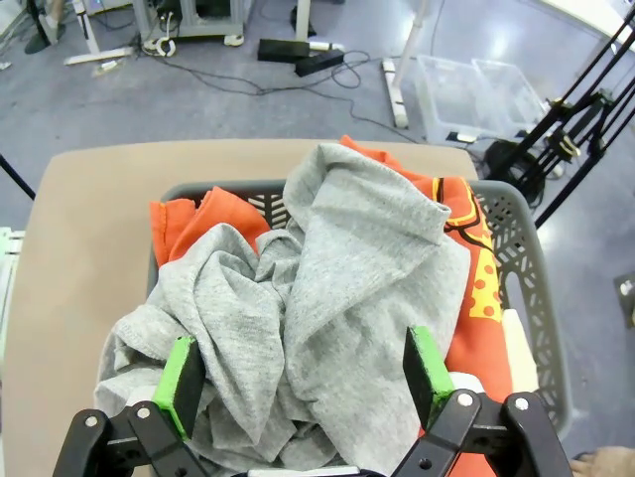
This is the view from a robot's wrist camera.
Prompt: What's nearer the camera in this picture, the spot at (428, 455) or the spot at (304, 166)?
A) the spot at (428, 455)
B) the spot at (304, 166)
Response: A

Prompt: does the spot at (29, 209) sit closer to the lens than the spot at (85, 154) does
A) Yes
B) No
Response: B

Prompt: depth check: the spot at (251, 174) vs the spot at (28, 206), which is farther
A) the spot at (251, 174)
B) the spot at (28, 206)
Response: B

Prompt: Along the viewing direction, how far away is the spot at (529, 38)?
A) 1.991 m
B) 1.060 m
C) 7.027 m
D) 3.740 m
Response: A

